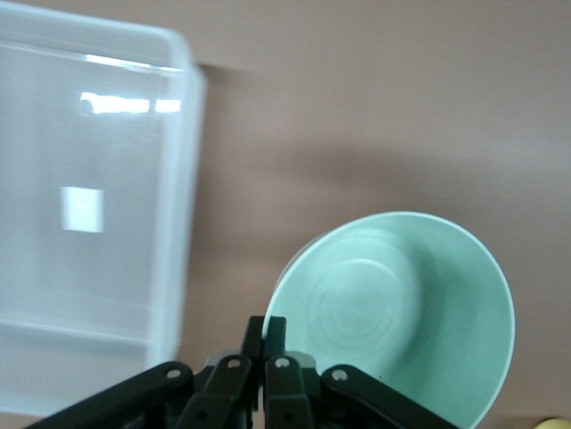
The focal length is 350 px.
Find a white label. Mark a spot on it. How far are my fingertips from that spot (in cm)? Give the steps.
Where the fingertips would meet: at (266, 349), depth ≈ 16.4 cm
White label: at (82, 205), depth ≈ 35.6 cm
Forward = object depth - fingertip depth = 35.6 - 16.4 = 19.2 cm
Right of the fingertips ≈ -20.3 cm
Down from the fingertips ≈ -7.6 cm
Distance = sqrt(forward^2 + right^2 + down^2) = sqrt(19.2^2 + (-20.3)^2 + (-7.6)^2) = 29.0 cm
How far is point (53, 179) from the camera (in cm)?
34.9
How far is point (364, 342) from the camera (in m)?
0.206
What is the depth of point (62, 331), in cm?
38.7
